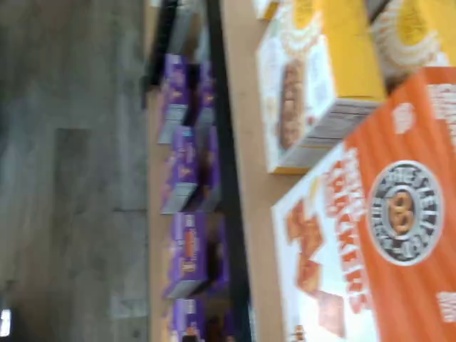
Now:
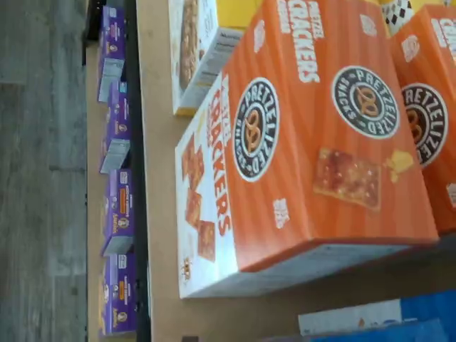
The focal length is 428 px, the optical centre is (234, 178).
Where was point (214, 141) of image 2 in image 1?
[337, 212]
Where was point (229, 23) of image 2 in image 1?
[345, 93]
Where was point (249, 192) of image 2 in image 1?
[397, 275]
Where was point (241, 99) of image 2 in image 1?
[379, 177]
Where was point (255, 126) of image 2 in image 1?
[404, 209]
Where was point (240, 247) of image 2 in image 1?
[386, 331]
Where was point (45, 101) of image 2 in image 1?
[108, 145]
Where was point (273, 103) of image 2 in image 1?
[431, 190]
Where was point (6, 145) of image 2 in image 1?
[72, 188]
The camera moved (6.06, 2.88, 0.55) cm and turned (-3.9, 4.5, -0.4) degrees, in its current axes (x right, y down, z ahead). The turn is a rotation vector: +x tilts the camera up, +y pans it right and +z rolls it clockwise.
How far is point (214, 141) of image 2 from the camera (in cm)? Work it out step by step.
Same point in image 1: (337, 212)
Lens distortion: small
Without the rotation = (337, 212) rotated by (3.9, -4.5, 0.4) degrees = (302, 183)
Parallax in x = 302 - 214 = 88 px
Pixels from centre = 302 - 234 = 68 px
Depth = (focal length * move right - pixels from centre * move ahead) / parallax = (428 * 6.06 - 68 * 0.55) / 88 = (2593.68 - 37.4) / 88 = 2556.28 / 88 = 29.0 cm
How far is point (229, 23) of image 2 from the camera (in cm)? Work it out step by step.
Same point in image 1: (345, 93)
Lens distortion: small
Without the rotation = (345, 93) rotated by (3.9, -4.5, 0.4) degrees = (312, 65)
Parallax in x = 312 - 229 = 83 px
Pixels from centre = 312 - 234 = 78 px
Depth = (focal length * move right - pixels from centre * move ahead) / parallax = (428 * 6.06 - 78 * 0.55) / 83 = (2593.68 - 42.9) / 83 = 2550.78 / 83 = 30.7 cm
